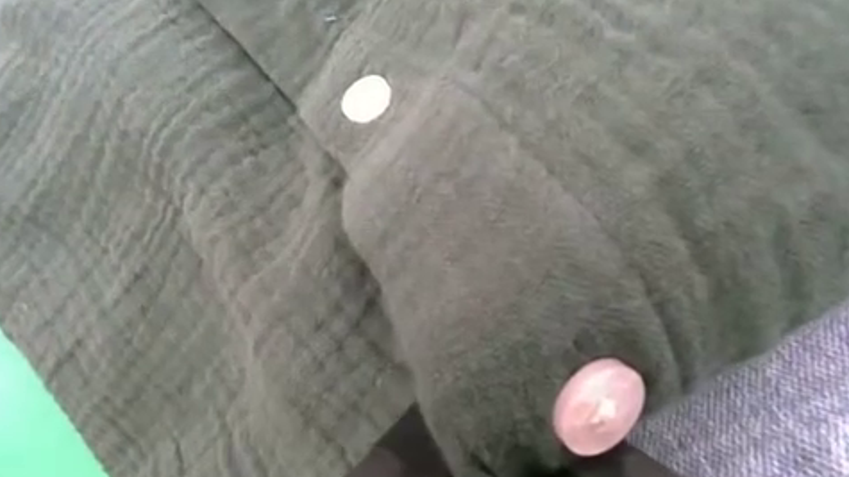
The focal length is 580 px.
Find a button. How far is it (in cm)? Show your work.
Pixel: (601, 401)
Opposite edges: (563, 442), (635, 370)
Span in pixels = sqrt((635 - 563)**2 + (442 - 370)**2) = 102 px
Real span ~ 1.3 cm
Distance from the camera = focal length * real span / span in pixels = 580 * 1.3 / 102 = 7.4 cm
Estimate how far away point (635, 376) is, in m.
0.075
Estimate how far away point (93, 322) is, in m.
0.156
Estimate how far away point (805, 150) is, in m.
0.078
